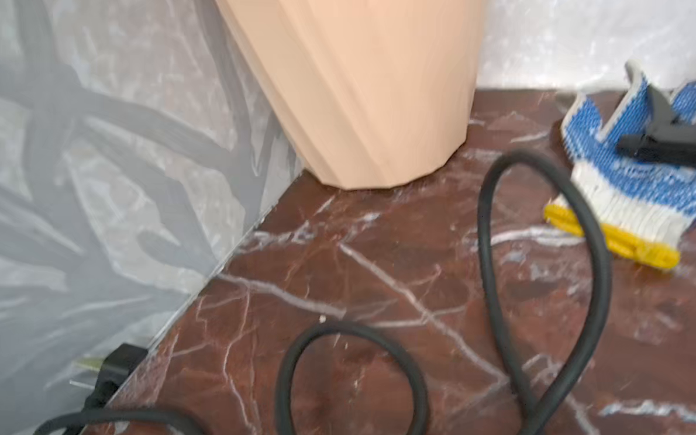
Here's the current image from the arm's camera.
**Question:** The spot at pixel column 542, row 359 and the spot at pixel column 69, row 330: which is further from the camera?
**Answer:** the spot at pixel column 69, row 330

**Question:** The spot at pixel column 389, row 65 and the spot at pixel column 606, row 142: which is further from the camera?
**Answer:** the spot at pixel column 606, row 142

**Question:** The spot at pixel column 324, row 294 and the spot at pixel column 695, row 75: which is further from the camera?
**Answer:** the spot at pixel column 695, row 75

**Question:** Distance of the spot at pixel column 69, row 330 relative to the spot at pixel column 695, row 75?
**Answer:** approximately 53.9 centimetres

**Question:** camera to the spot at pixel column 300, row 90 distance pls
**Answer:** approximately 26.3 centimetres

